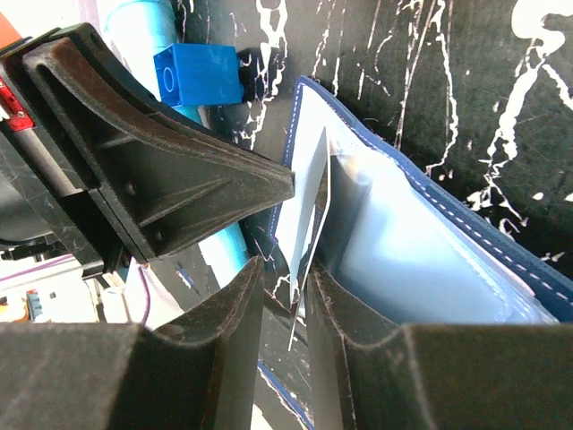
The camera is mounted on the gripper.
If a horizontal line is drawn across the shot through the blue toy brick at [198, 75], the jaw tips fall below it.
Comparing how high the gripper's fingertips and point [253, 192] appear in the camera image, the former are lower.
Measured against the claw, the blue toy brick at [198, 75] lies left.
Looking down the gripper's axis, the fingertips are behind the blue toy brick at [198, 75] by 4 inches.
